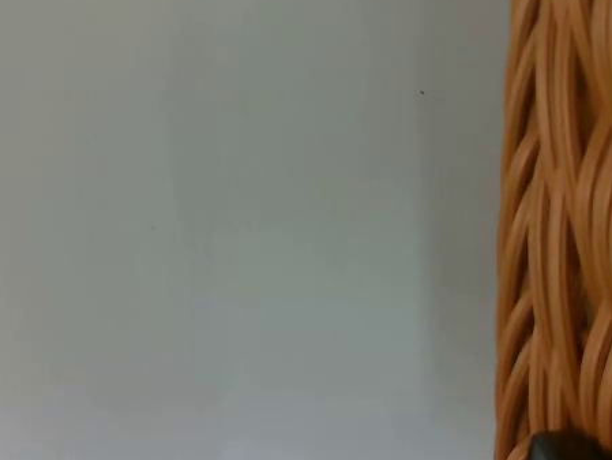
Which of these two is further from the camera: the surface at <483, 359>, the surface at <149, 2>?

The surface at <483, 359>.

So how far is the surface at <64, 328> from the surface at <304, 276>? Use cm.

7.8 cm.

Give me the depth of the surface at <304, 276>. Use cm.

27.5 cm.

